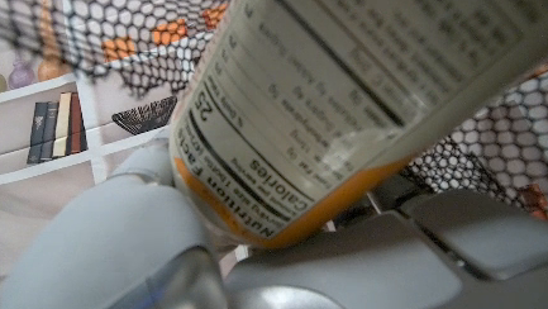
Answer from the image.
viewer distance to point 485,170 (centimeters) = 45.5
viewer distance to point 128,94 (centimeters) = 47.7
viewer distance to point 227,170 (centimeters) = 7.0
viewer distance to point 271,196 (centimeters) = 7.0
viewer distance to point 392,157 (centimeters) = 6.4
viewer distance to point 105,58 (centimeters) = 49.2
